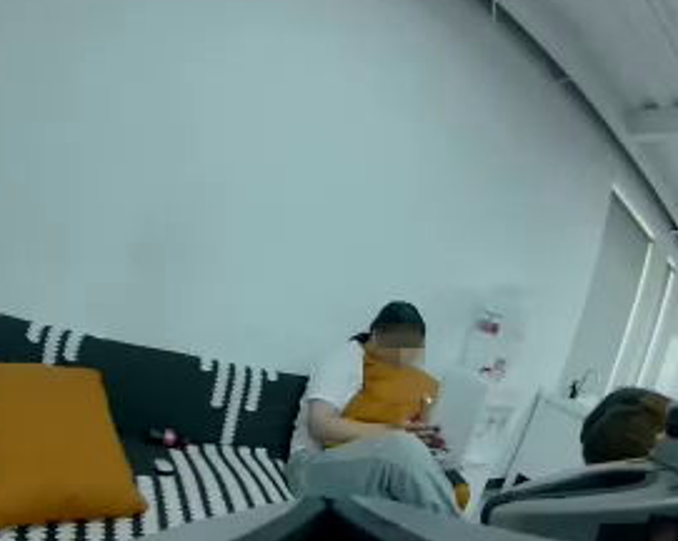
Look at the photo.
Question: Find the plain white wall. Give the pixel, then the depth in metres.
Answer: (x=26, y=58), 0.96 meters

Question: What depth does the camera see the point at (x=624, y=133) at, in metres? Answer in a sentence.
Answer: Looking through the camera, the point at (x=624, y=133) is about 2.38 meters away.

